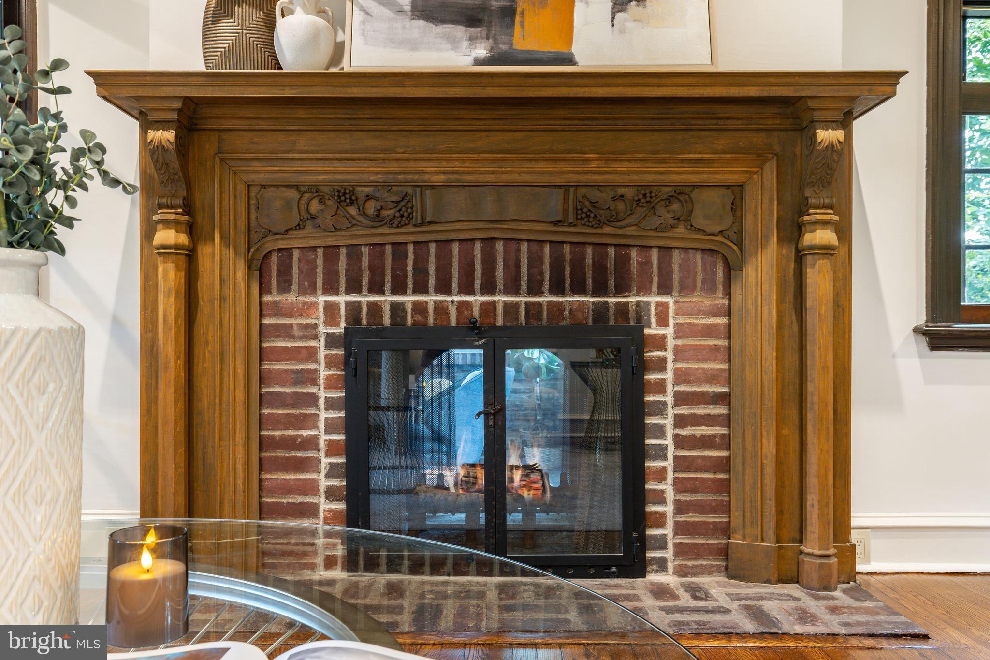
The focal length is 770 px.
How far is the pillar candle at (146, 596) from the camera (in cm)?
85.0
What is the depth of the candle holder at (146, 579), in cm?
85.0
